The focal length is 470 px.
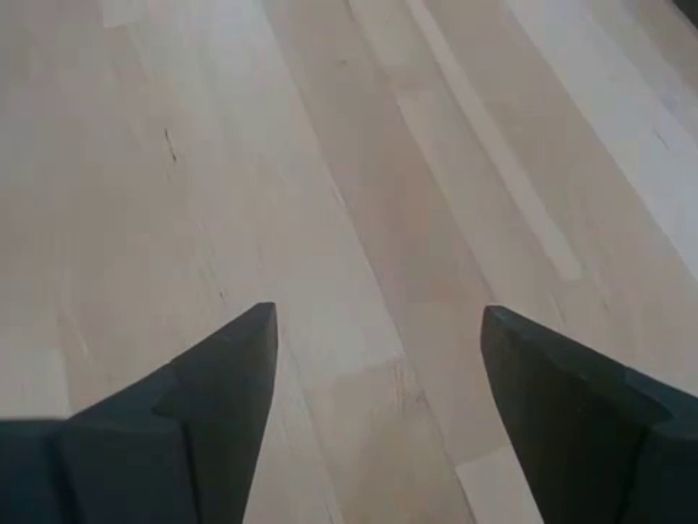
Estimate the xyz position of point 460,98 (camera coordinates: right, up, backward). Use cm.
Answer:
(6.1, 9.0, -26.2)

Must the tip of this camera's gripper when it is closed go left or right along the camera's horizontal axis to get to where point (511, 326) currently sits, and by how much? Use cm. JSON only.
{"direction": "right", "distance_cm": 2.4}

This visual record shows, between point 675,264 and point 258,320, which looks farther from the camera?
point 675,264

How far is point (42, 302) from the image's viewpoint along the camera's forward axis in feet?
0.685

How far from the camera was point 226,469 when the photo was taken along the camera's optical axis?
0.241 feet

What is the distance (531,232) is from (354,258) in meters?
0.087

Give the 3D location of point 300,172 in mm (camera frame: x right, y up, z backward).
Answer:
(-25, 45, -240)

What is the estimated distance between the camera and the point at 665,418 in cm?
6.1

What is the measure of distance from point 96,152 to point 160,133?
34mm

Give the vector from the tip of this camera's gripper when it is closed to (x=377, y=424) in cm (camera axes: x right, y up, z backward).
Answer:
(0.3, -4.8, -8.4)

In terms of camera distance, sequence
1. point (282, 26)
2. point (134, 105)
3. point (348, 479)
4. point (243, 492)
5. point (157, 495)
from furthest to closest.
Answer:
1. point (282, 26)
2. point (134, 105)
3. point (348, 479)
4. point (243, 492)
5. point (157, 495)

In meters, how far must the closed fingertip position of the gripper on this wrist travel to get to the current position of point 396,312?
0.104

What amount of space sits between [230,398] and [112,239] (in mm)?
179

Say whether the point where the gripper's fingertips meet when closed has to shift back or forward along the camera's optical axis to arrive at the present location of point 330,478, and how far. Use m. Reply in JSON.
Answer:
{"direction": "forward", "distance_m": 0.075}

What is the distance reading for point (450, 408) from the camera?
0.197 metres

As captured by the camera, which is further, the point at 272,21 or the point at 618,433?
the point at 272,21

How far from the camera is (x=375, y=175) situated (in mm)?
240

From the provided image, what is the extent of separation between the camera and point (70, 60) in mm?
265

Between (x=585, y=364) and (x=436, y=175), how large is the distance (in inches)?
6.90

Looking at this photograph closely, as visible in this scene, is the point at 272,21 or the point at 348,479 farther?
the point at 272,21

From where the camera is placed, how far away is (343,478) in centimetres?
18.4

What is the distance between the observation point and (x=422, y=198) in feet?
0.773

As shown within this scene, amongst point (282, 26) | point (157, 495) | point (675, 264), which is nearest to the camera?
point (157, 495)

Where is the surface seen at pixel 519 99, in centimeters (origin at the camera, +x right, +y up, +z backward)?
(9.4, 9.0, -26.3)

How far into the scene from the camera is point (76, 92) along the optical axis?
0.256 m

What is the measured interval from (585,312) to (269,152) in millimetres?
170

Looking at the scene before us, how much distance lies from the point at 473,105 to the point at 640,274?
12.0 cm
